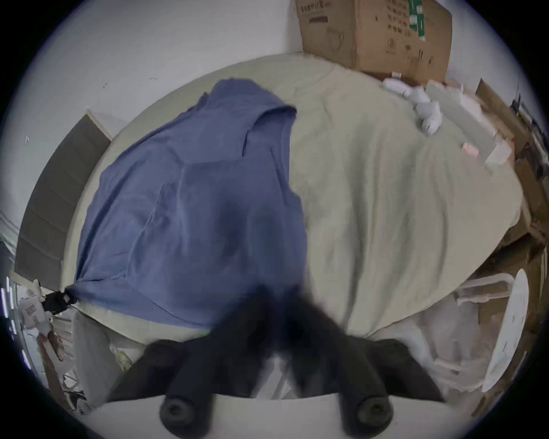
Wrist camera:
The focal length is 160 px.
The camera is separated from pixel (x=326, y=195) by 16 centimeters.
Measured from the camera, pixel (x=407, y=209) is 13 centimeters away.
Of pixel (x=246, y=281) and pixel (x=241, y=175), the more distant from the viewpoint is pixel (x=241, y=175).
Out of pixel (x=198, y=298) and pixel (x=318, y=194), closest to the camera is pixel (x=198, y=298).
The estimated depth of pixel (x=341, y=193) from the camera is 16 centimeters.
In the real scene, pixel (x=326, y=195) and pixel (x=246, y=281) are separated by 11 centimeters, point to point.
